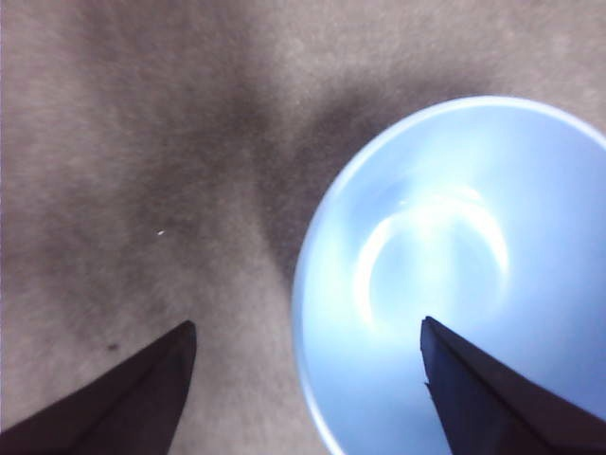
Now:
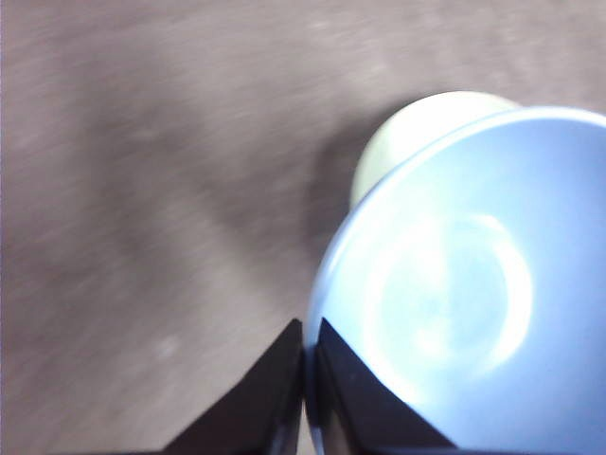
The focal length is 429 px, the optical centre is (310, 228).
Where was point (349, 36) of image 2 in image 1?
out of view
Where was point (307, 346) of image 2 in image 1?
on the gripper
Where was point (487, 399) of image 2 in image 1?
out of view
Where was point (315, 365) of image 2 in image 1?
on the gripper
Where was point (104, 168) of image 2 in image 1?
out of view
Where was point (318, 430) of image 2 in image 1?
on the gripper
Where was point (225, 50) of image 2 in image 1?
out of view
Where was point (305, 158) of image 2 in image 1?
out of view
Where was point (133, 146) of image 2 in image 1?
out of view
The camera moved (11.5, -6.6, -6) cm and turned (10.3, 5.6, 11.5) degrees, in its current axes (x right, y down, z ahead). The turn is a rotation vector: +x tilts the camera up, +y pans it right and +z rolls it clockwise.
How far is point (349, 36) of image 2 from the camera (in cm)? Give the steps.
Same point in image 1: out of view, so can't triangulate
Depth ≈ 34.3 cm
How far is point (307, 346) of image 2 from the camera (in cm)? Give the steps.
Same point in image 1: it moves with the camera, so can't triangulate
Depth ≈ 10.7 cm
